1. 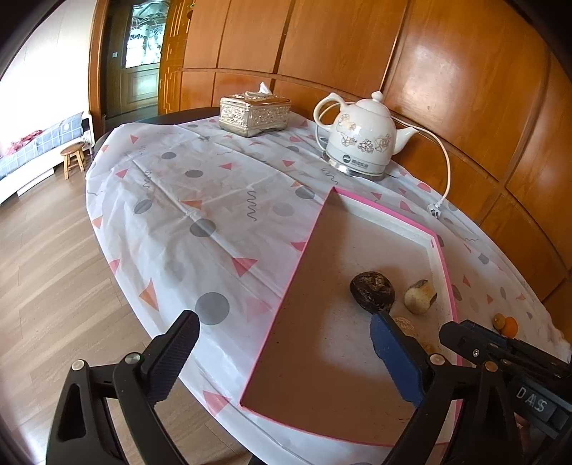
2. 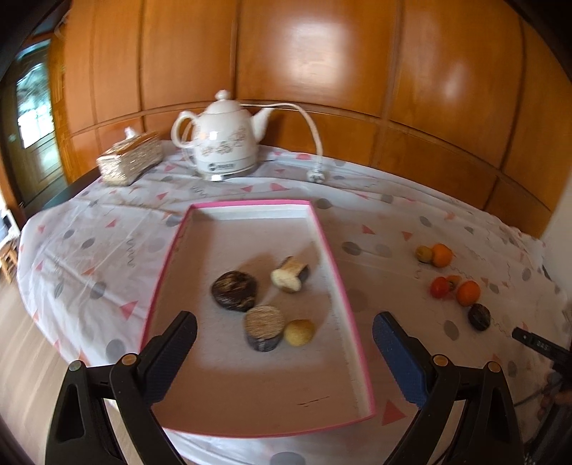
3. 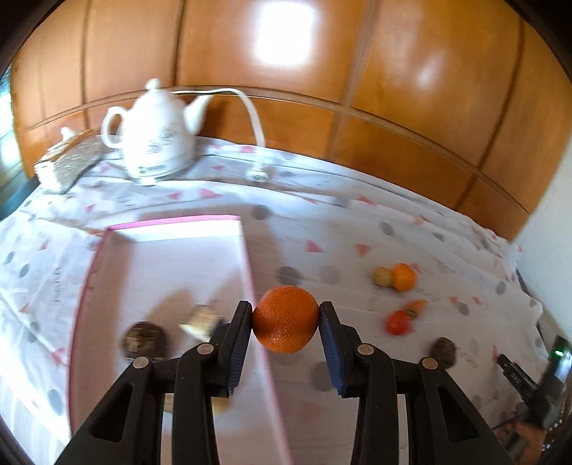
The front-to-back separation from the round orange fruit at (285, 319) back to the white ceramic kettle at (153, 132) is one hundred eighty-three millimetres.
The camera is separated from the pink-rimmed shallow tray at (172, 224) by two hundred forty-seven millimetres.
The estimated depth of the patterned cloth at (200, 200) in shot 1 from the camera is two hundred seventy millimetres.
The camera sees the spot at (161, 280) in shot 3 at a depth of two hundred sixteen millimetres.
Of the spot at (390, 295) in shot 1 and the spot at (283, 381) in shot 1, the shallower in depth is the spot at (283, 381) in shot 1.
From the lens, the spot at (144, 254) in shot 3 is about two hundred thirty-one millimetres away.
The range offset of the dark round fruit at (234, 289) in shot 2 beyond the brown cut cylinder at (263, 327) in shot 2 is twenty-nine millimetres.
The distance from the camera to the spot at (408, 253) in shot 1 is two hundred seventy-six millimetres.
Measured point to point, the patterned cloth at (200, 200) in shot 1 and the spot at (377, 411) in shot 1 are three hundred three millimetres apart.
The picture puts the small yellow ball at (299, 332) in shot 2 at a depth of one hundred eighty millimetres.
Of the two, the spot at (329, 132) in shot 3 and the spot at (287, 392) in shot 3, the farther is the spot at (329, 132) in shot 3.
